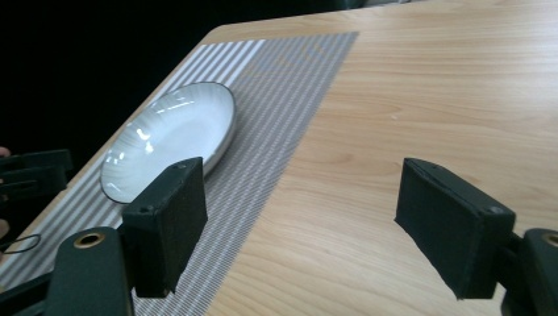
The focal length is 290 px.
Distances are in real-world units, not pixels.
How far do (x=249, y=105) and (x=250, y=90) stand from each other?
3.2 cm

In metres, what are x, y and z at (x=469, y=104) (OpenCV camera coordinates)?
(0.159, -0.044, 0.236)

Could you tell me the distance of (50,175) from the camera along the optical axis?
242 millimetres

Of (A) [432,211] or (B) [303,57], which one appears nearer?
(A) [432,211]

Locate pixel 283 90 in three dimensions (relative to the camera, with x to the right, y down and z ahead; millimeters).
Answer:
(6, -81, 346)

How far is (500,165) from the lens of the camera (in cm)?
19.7

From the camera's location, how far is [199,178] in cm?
9.3

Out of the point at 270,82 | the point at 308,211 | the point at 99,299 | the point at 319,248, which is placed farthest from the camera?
the point at 270,82

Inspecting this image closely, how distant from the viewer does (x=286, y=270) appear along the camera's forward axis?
21.0 cm

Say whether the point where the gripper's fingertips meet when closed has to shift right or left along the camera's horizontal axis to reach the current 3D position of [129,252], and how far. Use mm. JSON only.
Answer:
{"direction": "left", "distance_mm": 44}

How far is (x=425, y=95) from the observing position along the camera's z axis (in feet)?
0.852

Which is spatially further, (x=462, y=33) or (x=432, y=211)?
(x=462, y=33)

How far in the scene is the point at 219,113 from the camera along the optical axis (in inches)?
13.76

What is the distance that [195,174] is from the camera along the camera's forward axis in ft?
0.293

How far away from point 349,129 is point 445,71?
10.6 cm

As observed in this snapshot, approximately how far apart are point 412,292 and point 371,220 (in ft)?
0.174

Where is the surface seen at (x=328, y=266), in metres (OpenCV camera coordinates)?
(0.035, 0.076, 0.200)

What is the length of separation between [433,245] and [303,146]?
20.2 centimetres

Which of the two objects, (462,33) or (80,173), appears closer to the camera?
(462,33)

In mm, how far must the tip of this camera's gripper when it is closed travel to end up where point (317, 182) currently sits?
137

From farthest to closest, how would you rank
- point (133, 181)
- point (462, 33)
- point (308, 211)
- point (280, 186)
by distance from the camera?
1. point (133, 181)
2. point (462, 33)
3. point (280, 186)
4. point (308, 211)

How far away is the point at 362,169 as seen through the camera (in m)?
0.238

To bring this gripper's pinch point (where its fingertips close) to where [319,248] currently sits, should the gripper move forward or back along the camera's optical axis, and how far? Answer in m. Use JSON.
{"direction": "forward", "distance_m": 0.098}

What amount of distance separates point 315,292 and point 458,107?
189mm

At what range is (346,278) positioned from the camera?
0.625 feet

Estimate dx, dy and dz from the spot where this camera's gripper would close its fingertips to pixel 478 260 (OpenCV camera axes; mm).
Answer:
(38, 17, -46)

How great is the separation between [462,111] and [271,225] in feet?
0.603
